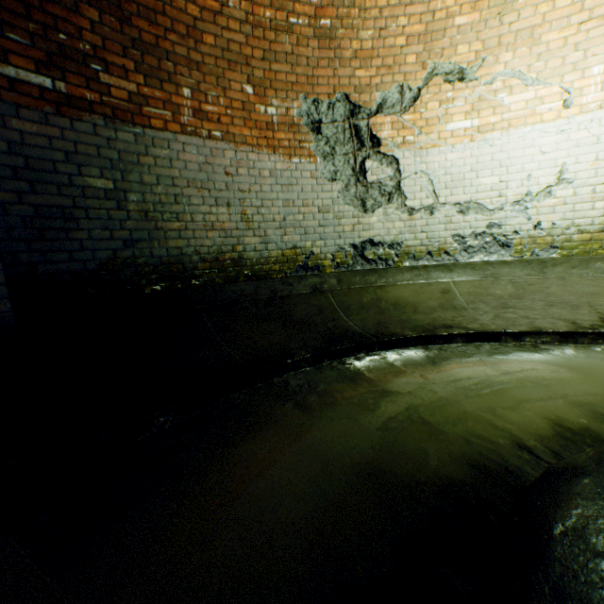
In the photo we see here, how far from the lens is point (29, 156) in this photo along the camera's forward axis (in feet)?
7.88

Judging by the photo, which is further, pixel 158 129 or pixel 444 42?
pixel 444 42

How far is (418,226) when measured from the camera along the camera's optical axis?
4281mm

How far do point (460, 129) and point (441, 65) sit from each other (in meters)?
0.80

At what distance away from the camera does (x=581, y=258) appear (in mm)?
3684

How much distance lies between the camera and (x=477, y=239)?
4152 millimetres

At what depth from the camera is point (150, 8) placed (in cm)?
286

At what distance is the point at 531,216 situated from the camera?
3.90 meters

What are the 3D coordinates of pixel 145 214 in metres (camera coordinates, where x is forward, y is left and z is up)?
(3.10, 1.60, 0.89)

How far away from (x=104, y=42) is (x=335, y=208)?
9.44 feet

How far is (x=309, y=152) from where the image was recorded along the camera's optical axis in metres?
4.02

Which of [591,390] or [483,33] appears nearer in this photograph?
[591,390]

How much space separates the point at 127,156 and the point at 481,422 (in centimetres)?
362

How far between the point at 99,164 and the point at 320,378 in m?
2.76

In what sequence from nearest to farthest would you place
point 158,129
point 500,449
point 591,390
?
point 500,449
point 591,390
point 158,129

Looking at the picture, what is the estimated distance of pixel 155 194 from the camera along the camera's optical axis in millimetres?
3143

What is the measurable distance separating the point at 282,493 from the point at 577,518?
38.6 inches

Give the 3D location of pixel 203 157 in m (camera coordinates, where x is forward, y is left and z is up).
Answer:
(3.44, 1.12, 1.65)

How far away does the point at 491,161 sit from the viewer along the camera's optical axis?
3943 mm

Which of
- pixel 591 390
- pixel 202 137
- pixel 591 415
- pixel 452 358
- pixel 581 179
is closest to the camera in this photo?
pixel 591 415

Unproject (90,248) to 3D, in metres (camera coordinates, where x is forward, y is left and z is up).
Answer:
(2.75, 1.93, 0.48)

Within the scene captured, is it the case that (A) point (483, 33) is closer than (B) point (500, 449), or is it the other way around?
(B) point (500, 449)

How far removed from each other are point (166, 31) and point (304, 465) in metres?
4.03
